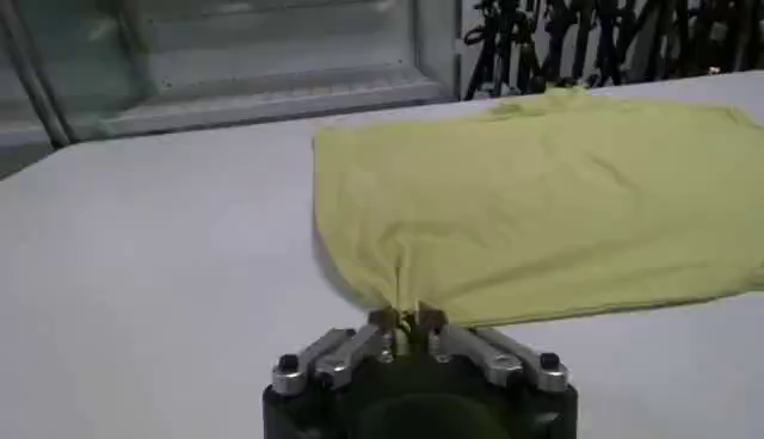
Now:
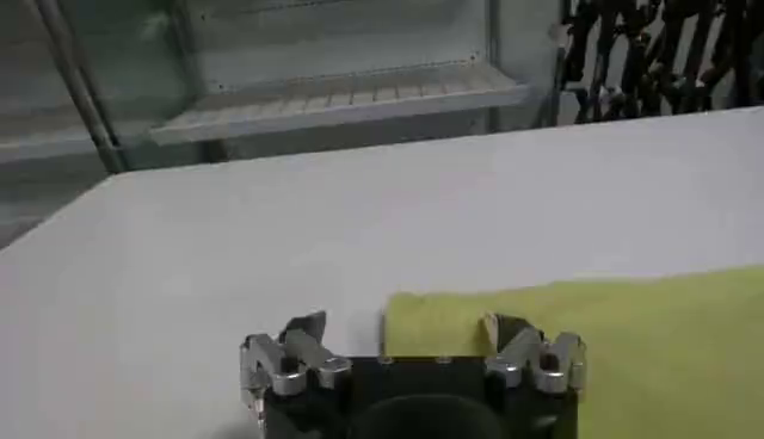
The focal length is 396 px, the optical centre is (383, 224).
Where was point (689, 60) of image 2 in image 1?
[575, 65]
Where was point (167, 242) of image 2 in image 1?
[125, 182]
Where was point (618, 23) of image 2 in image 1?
[514, 31]
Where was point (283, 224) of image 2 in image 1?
[216, 169]
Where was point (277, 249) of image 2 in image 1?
[210, 181]
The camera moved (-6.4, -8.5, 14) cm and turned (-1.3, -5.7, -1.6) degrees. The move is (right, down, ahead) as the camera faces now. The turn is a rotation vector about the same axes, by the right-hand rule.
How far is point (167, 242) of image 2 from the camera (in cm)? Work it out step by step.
In image 1: (125, 182)
Lens distortion: small
Corrected for the turn = (125, 182) rotated by (1.3, 5.7, 1.6) degrees = (179, 169)
Disparity in y = 169 − 242 = -73 px
Pixels from centre = 169 − 224 = -55 px
Depth = (focal length × move down − pixels from centre × move ahead) ÷ disparity = (396 × (-8.5) − (-55) × 14) ÷ (-73) = (-3366 − (-770)) ÷ (-73) = -2596 ÷ (-73) = 35.6 cm
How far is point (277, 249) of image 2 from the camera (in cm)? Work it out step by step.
In image 1: (210, 181)
Lens distortion: small
Corrected for the turn = (210, 181) rotated by (1.3, 5.7, 1.6) degrees = (256, 170)
Disparity in y = 170 − 249 = -79 px
Pixels from centre = 170 − 224 = -54 px
Depth = (focal length × move down − pixels from centre × move ahead) ÷ disparity = (396 × (-8.5) − (-54) × 14) ÷ (-79) = (-3366 − (-756)) ÷ (-79) = -2610 ÷ (-79) = 33.0 cm
